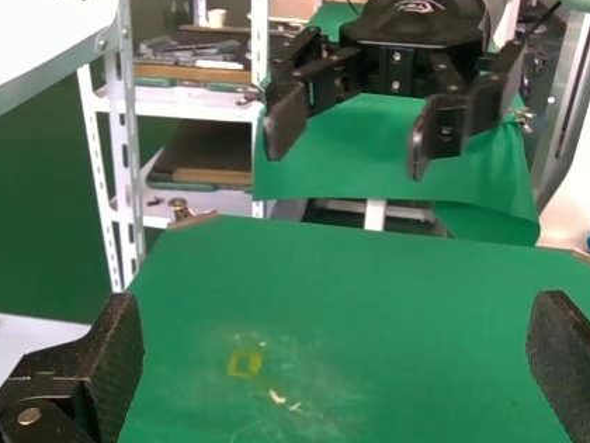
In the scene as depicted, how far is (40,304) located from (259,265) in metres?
1.563

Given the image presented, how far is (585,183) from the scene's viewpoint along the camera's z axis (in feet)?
6.959

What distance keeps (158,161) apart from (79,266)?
50.7 cm

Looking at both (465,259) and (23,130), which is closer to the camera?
(465,259)

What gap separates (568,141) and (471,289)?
1.473m

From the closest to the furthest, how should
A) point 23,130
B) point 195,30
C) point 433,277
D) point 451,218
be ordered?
point 433,277, point 451,218, point 195,30, point 23,130

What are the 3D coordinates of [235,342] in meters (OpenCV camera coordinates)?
(-0.061, 0.123, 0.611)

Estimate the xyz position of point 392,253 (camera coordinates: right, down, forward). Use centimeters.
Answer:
(12.5, 4.2, 78.4)

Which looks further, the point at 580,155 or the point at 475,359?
the point at 580,155

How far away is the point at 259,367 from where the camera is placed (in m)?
0.581

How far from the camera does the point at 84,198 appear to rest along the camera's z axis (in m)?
2.702

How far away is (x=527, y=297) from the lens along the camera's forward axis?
2.368ft

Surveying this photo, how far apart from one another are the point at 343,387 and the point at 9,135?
3.182 m

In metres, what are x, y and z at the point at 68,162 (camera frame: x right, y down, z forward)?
(-1.112, -0.285, 3.014)

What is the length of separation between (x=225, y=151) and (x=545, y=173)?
1.100m

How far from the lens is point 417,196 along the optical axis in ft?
5.095

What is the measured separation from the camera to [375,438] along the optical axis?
515 millimetres

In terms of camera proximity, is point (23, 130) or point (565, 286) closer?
point (565, 286)

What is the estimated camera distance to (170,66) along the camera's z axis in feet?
5.693

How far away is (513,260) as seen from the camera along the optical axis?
0.792 metres

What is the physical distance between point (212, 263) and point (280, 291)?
0.097 m

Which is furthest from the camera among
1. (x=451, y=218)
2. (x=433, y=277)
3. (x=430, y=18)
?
(x=451, y=218)

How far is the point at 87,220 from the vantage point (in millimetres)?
2543
